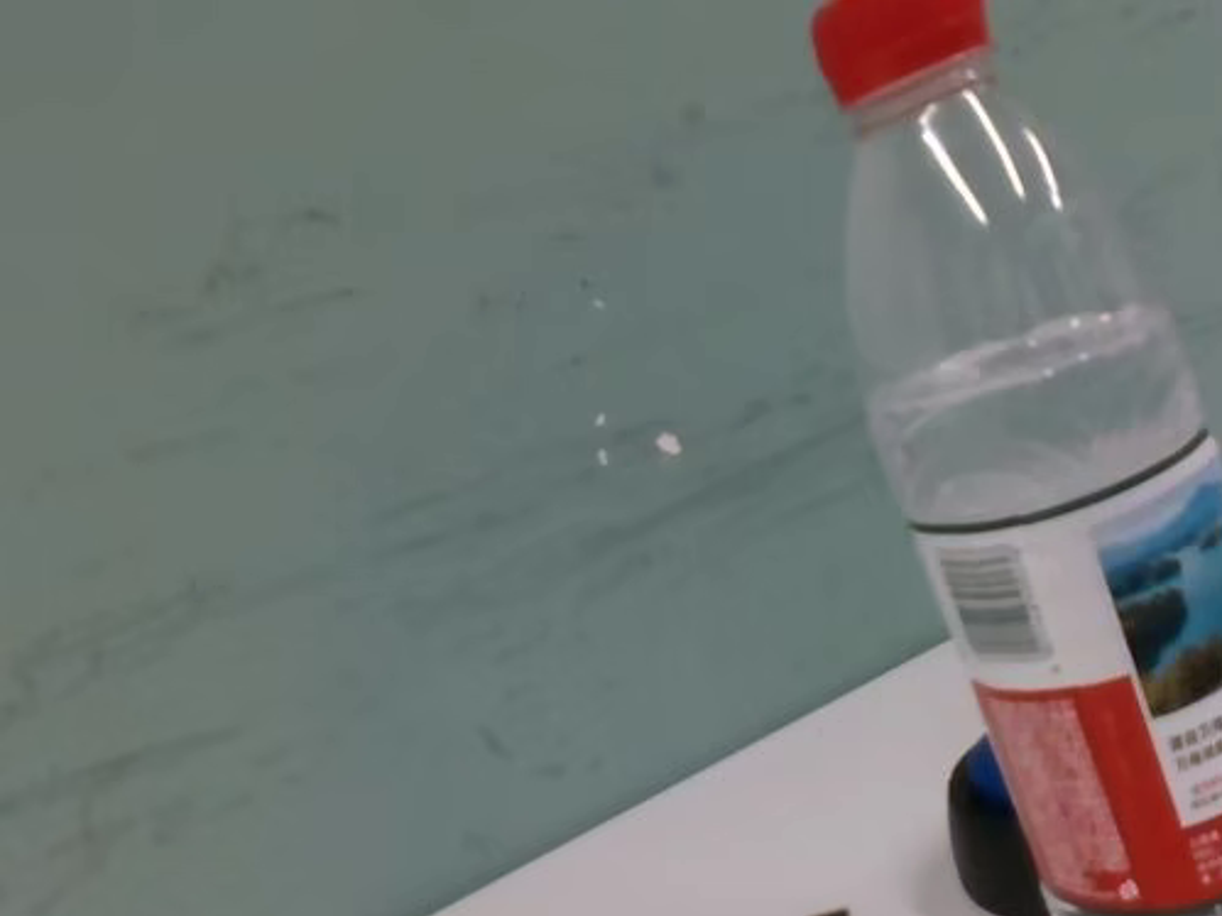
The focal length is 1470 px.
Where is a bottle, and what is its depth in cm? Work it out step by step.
Position in the image: (1046, 451)
Opposite edges: (917, 545), (1214, 444)
Apparent size = sqrt((1214 - 917)^2 + (545 - 444)^2) = 314 px
Actual size ≈ 6.1 cm
Distance = focal length * actual size / apparent size = 1470 * 6.1 / 314 = 28.6 cm
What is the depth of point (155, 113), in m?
0.47
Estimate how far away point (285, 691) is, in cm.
51.4
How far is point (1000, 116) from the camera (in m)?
0.28
